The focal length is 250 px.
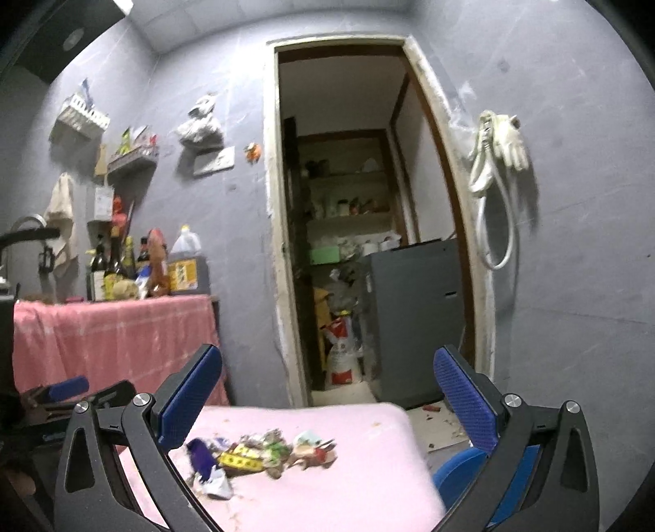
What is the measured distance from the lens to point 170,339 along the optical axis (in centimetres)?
49.2

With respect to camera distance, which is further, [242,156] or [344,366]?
[344,366]

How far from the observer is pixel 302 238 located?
1.680 meters

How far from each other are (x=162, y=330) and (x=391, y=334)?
3.147 ft

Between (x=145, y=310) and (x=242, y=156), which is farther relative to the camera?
(x=242, y=156)

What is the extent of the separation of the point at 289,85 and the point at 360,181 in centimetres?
104.6

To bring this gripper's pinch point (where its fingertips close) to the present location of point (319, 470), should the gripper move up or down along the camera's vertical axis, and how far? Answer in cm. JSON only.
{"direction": "down", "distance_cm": 21.5}

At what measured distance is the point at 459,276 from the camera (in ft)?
3.809

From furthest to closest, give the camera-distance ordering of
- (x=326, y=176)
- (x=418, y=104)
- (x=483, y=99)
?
1. (x=326, y=176)
2. (x=418, y=104)
3. (x=483, y=99)

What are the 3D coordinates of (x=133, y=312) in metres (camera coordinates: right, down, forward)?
(-0.376, 0.076, 0.383)

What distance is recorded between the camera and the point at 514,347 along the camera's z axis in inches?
28.54

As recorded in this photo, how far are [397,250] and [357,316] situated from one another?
70.8cm

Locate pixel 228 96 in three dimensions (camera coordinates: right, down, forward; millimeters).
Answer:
(-420, -767, 831)

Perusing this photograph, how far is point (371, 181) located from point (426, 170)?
684 mm

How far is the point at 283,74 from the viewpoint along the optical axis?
122.9cm

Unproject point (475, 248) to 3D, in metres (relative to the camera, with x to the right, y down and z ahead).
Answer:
(0.546, -0.089, 0.792)

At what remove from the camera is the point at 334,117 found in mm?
1849

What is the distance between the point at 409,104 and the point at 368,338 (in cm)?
161.1

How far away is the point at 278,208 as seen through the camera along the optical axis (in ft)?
2.690

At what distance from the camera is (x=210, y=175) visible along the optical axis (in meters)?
0.816

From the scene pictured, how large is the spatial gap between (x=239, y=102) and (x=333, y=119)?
50.91 inches

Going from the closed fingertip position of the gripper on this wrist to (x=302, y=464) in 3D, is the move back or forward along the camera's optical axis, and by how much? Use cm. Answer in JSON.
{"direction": "forward", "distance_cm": 13.4}

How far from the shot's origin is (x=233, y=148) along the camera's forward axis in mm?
814

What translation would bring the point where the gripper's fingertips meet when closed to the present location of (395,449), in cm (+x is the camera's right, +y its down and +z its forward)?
(9.5, 20.3, 14.1)

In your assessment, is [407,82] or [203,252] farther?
[407,82]

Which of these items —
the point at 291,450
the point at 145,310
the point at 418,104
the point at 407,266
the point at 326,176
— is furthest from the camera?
the point at 326,176

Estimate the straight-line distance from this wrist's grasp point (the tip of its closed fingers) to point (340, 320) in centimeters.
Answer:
161.8
